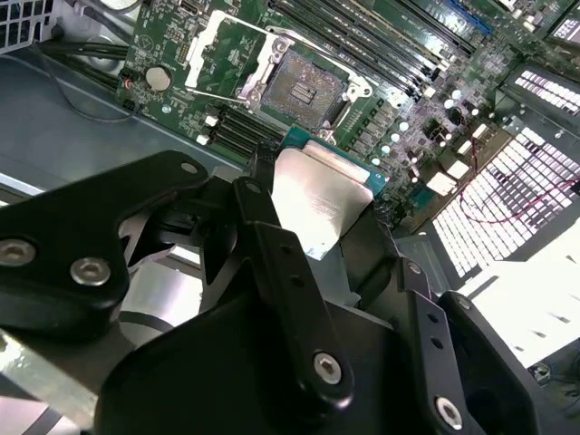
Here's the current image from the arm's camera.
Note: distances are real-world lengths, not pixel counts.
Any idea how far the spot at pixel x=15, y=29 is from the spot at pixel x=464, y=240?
37.5 centimetres

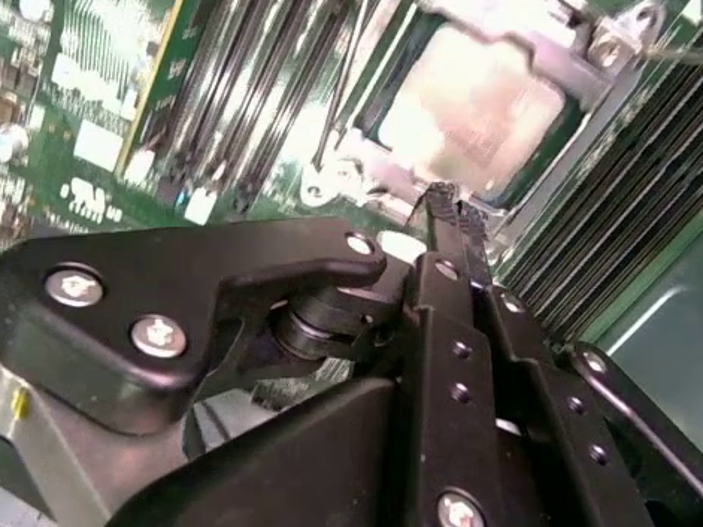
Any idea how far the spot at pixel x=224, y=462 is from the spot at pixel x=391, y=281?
6.1 centimetres

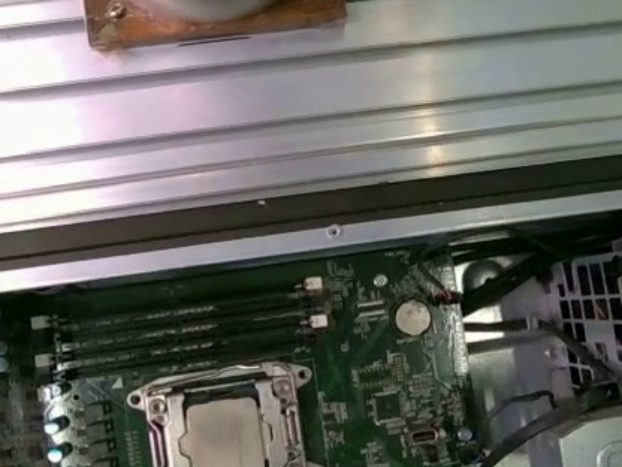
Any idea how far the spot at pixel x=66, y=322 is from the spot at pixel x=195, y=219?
17.4 centimetres

